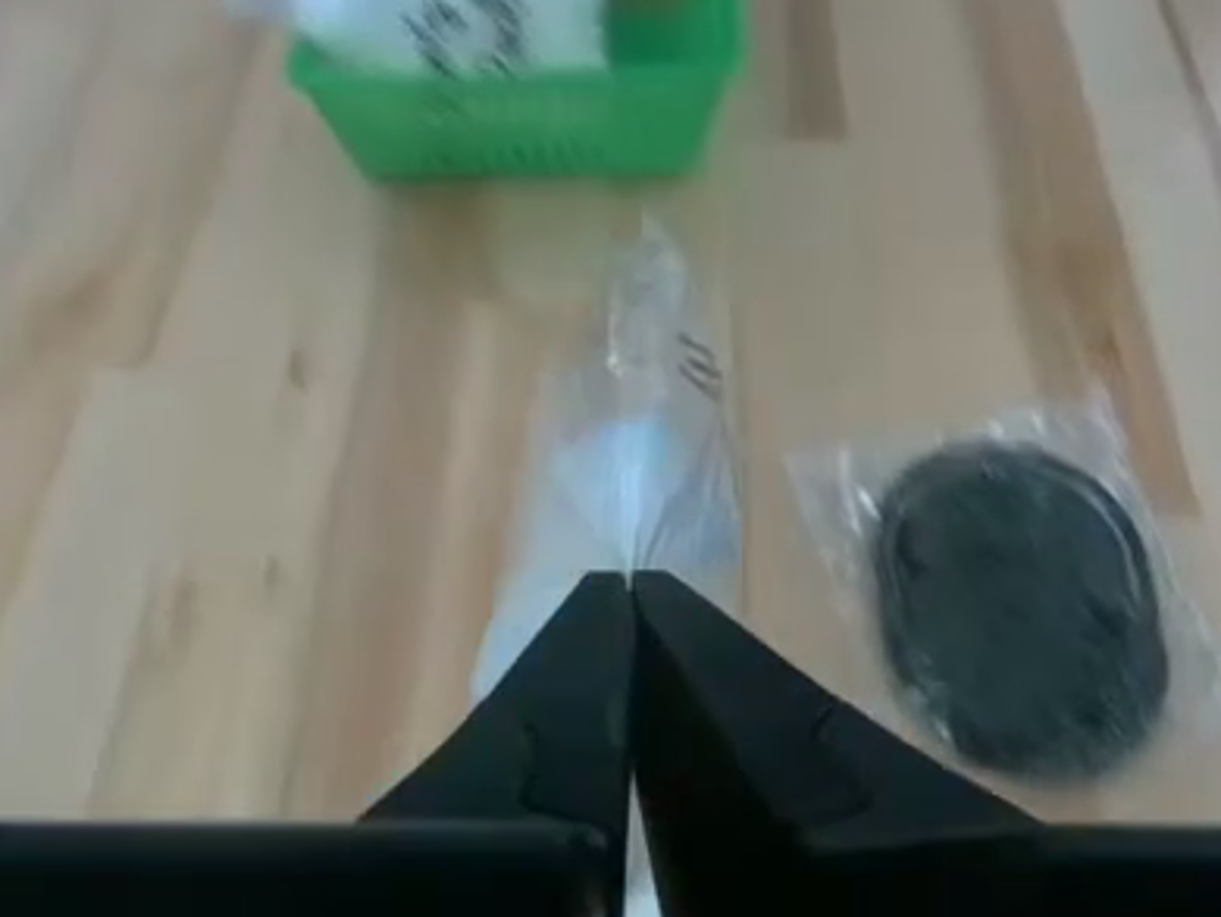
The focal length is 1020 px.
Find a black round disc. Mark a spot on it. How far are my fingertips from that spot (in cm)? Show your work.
Where the fingertips would meet: at (641, 619), depth: about 11.0 cm
Black round disc: at (1019, 605), depth: about 27.4 cm
Forward = object depth - fingertip depth = 27.4 - 11.0 = 16.4 cm
Right of the fingertips: about 11.8 cm
Down from the fingertips: about 2.5 cm
Straight-line distance = sqrt(forward^2 + right^2 + down^2) = sqrt(16.4^2 + 11.8^2 + 2.5^2) = 20.4 cm
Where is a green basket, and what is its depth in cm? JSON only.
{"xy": [599, 123], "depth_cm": 34.7}
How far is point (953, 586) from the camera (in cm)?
28.2
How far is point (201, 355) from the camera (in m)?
0.350
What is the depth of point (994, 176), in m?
0.364
